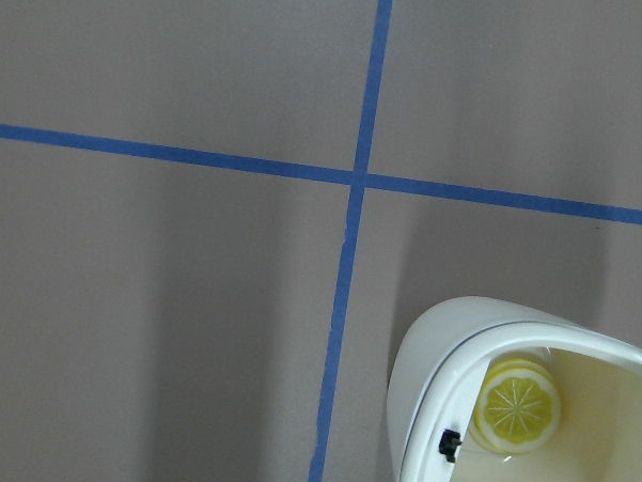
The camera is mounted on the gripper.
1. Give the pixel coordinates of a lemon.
(520, 402)
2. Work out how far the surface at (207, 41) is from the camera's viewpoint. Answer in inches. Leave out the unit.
13.9
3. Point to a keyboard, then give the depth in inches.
Keyboard not found.
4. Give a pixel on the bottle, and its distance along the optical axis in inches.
Not in view.
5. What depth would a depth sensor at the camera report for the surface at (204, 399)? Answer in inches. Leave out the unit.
14.3
